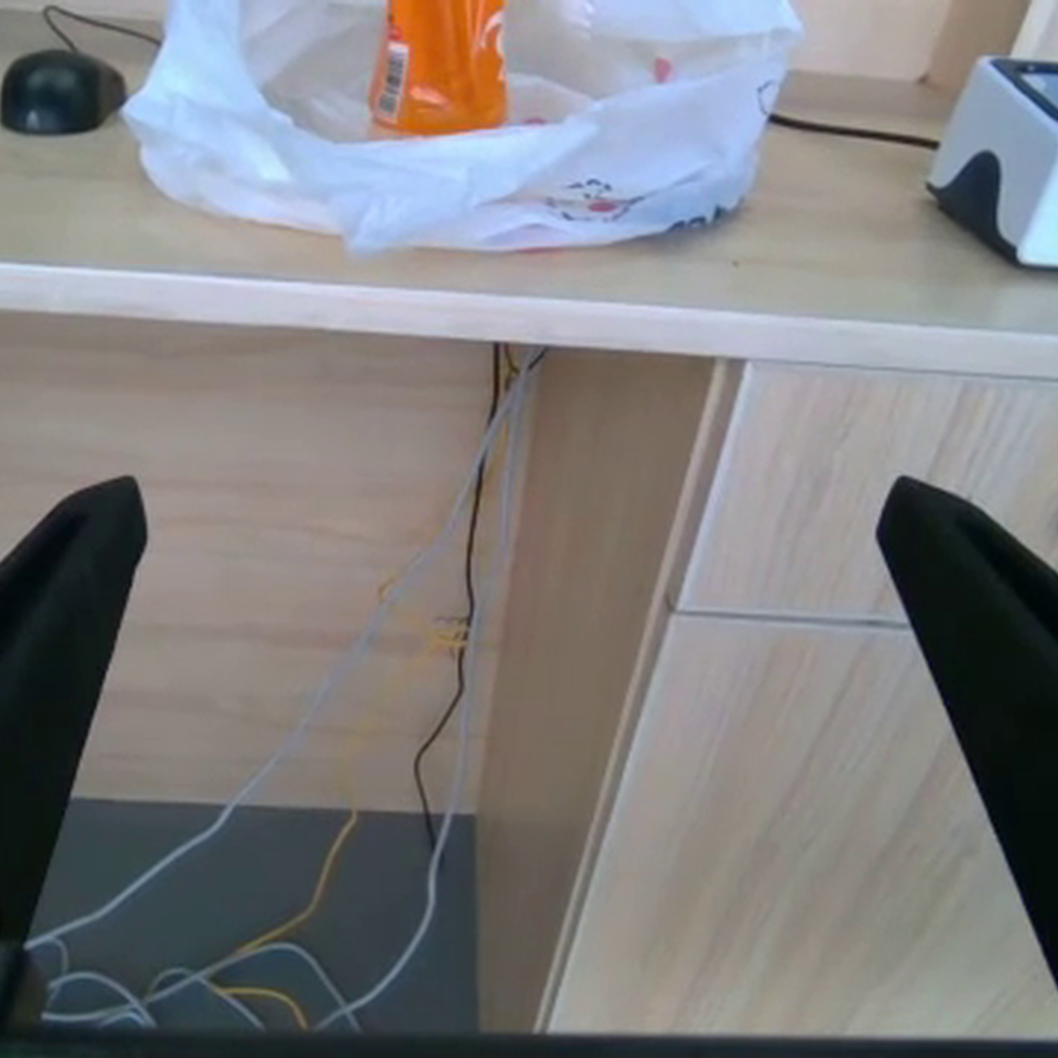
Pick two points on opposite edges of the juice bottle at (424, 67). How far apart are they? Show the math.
Actual span ≈ 6.1 cm
Edge pixels: (377, 67), (504, 67)
Span in pixels = 504 - 377 = 127 px
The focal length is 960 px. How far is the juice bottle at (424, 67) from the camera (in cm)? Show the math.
Distance from the camera = focal length * actual span / span in pixels = 960 * 6.1 / 127 = 46.1 cm
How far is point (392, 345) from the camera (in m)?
0.87
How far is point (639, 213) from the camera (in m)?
0.40
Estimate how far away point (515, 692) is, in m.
0.94
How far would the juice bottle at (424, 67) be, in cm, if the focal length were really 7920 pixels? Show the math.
Distance from the camera = focal length * actual span / span in pixels = 7920 * 6.1 / 127 = 380.4 cm
